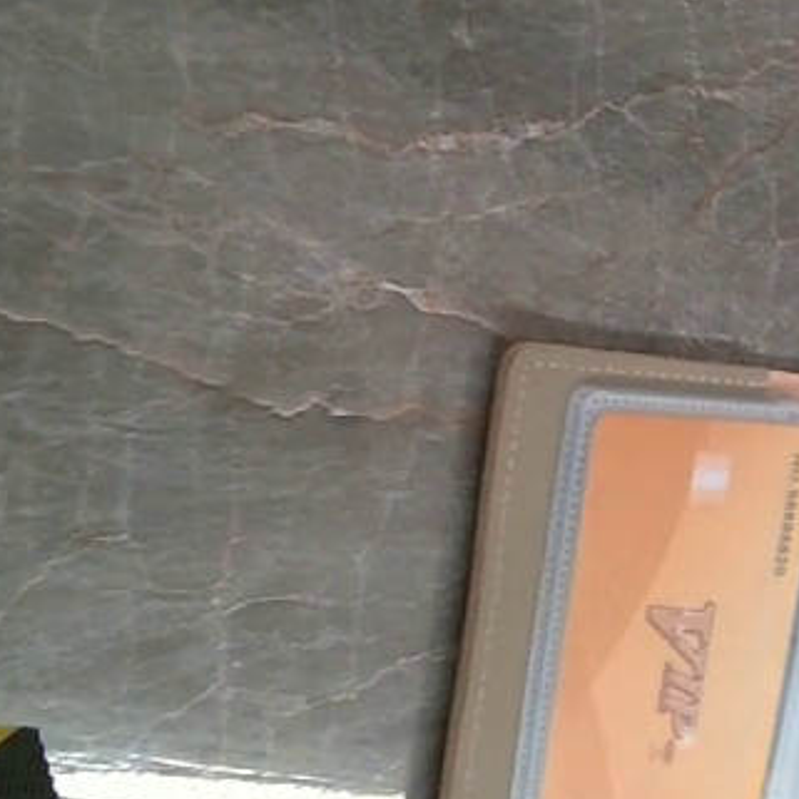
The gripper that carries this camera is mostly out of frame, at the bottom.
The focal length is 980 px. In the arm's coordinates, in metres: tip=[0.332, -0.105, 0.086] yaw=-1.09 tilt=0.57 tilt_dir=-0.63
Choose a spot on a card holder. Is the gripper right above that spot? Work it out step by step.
Card holder: pixel (491, 635)
Where the gripper would land: (297, 546)
Offset right in the picture ~ 0.031 m
Offset up in the picture ~ -0.020 m
Picture right, in the arm's axes = (cos(yaw), sin(yaw)) = (cos(-1.09), sin(-1.09)) = (0.462, -0.887)
Picture up, in the arm's axes = (-sin(yaw), cos(yaw)) = (0.887, 0.462)
Move = offset right * picture right + offset up * picture up = 0.031 * (0.462, -0.887) + (-0.020) * (0.887, 0.462) = (-0.003, -0.037) m
New position = tip + move = (0.332, -0.105) + (-0.003, -0.037) = (0.329, -0.142) m
Distance to move = sqrt((-0.003)**2 + (-0.037)**2) = 0.037 m
Lined up (within 0.02 m)? 0.037 >= 0.02, so no
